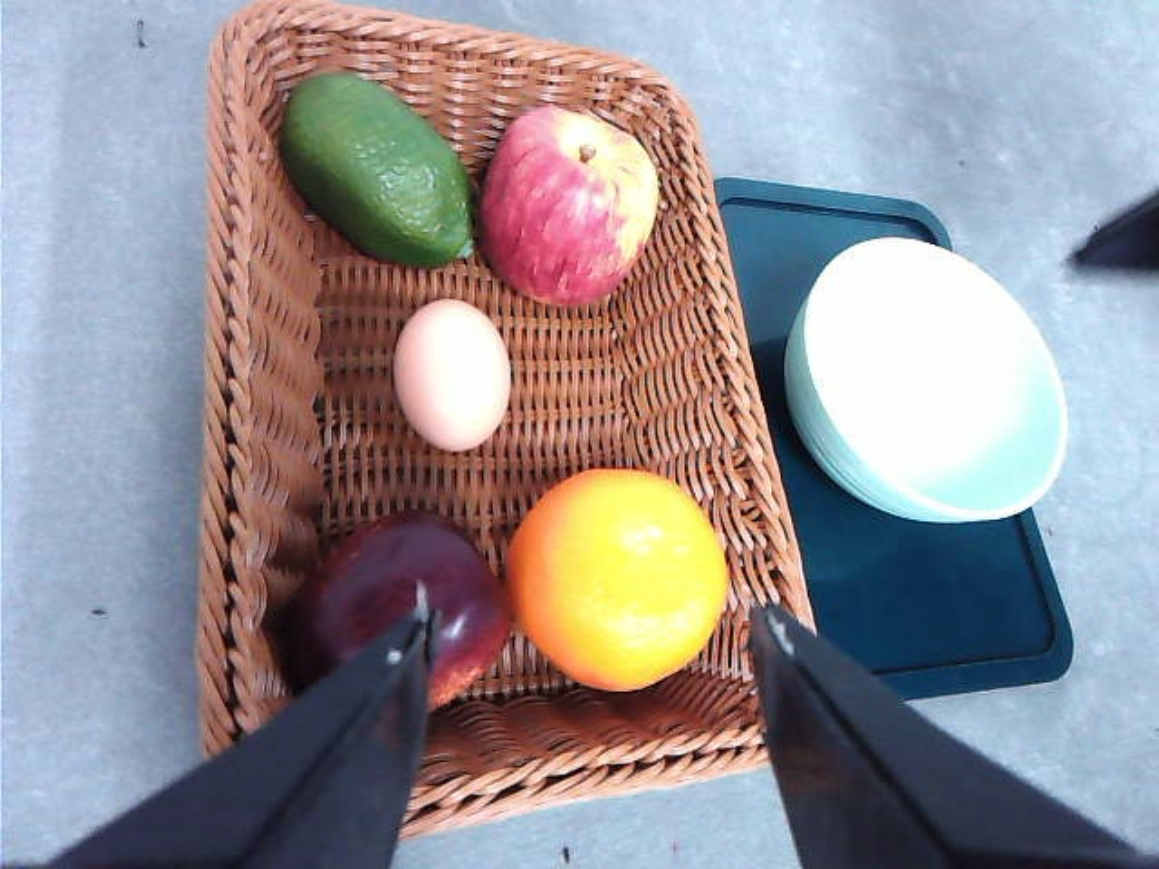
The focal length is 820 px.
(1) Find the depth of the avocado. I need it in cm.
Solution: 30.6 centimetres.
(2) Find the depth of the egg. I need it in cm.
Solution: 29.9 centimetres.
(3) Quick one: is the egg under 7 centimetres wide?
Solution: Yes.
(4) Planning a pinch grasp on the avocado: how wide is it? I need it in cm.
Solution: 5.5 centimetres.
